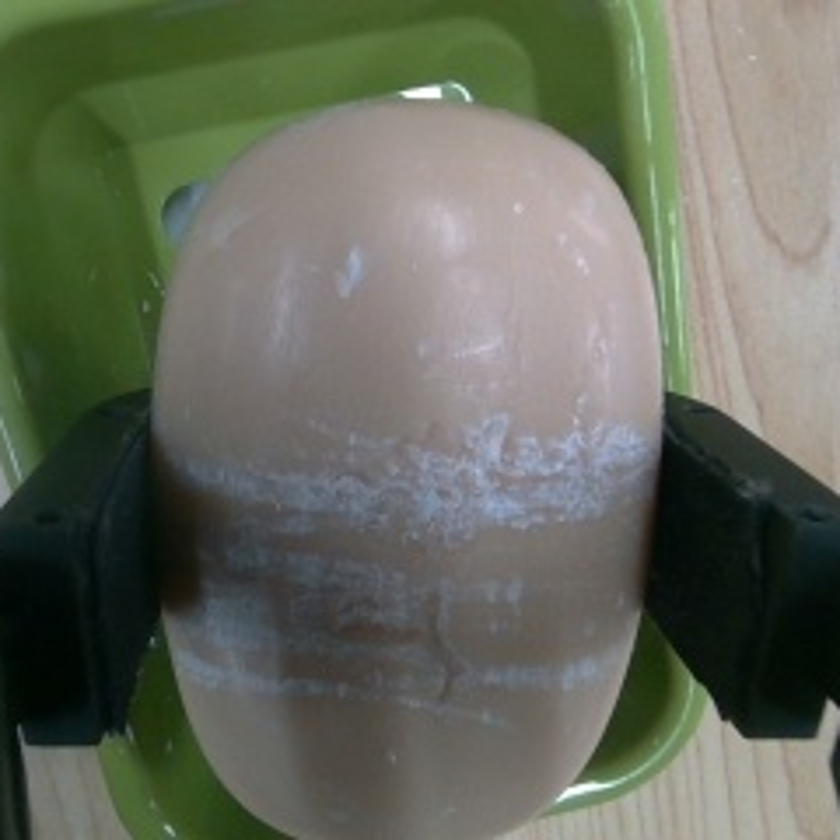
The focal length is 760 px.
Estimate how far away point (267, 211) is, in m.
0.066
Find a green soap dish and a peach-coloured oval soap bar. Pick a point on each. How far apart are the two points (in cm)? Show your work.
Green soap dish: pixel (89, 103), depth ≈ 10.8 cm
Peach-coloured oval soap bar: pixel (407, 400), depth ≈ 6.3 cm
Offset in the image plane ≈ 6.1 cm
Depth offset = 10.8 − 6.3 = 4.5 cm
Straight-line distance = √(offset in the image plane² + depth offset²) = √(6.1² + 4.5²) = 7.6 cm
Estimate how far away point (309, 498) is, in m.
0.066
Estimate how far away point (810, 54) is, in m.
0.126
